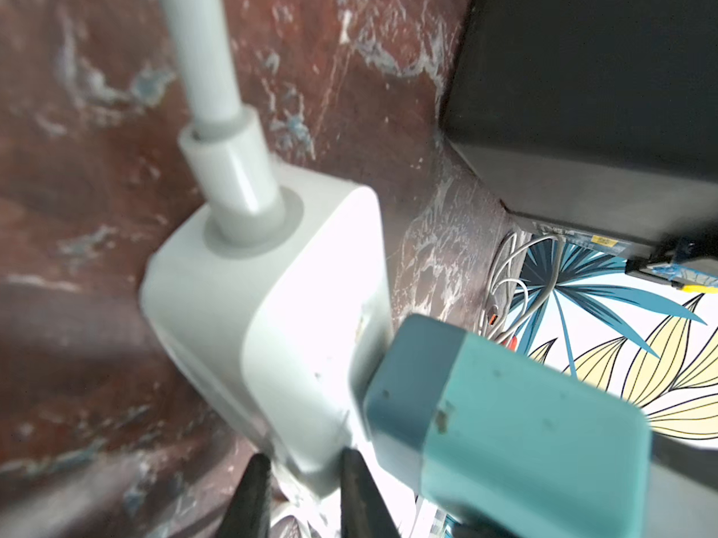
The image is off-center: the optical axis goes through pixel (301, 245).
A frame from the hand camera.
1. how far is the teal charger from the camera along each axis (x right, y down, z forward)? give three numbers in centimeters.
3.7, 3.2, 6.9
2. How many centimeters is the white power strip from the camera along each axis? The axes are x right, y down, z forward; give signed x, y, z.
-0.4, 1.0, 5.8
